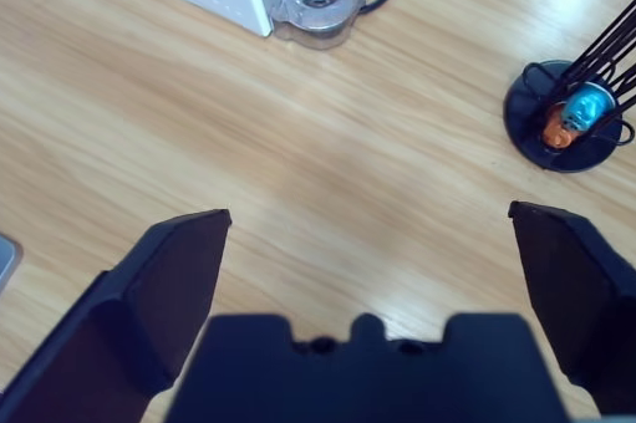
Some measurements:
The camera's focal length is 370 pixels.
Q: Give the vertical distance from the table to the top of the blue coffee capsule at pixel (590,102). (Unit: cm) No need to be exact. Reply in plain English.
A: Its top is 8 cm up.
